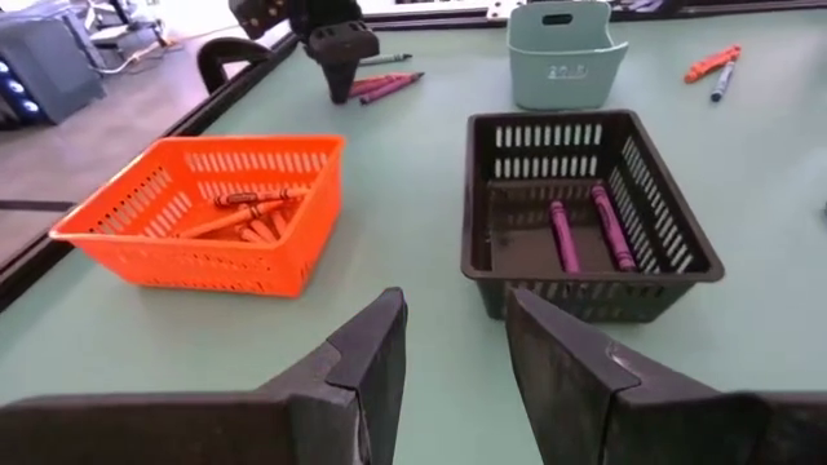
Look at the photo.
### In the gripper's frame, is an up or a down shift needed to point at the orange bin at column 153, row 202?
down

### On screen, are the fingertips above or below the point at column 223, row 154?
below

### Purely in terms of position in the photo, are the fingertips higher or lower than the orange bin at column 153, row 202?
lower

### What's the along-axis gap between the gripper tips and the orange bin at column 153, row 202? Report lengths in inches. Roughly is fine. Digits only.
8

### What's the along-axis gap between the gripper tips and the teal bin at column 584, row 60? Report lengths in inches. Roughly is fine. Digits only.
12

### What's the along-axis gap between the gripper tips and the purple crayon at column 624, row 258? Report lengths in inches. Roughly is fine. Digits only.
5

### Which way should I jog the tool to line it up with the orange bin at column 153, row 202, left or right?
left

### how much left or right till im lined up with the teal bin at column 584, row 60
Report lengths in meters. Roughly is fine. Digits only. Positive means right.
0.13

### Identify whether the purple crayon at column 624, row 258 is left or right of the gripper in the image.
right

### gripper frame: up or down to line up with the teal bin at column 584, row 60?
up

